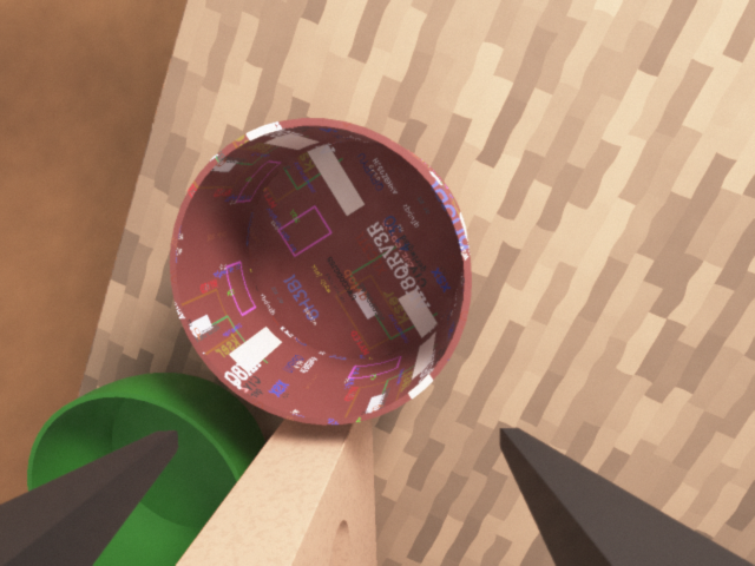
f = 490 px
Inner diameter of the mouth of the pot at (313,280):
0.118 meters
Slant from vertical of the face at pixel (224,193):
0°
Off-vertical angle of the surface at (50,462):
3°
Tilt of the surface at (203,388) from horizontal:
75°
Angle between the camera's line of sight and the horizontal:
75°
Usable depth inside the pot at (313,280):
0.072 meters
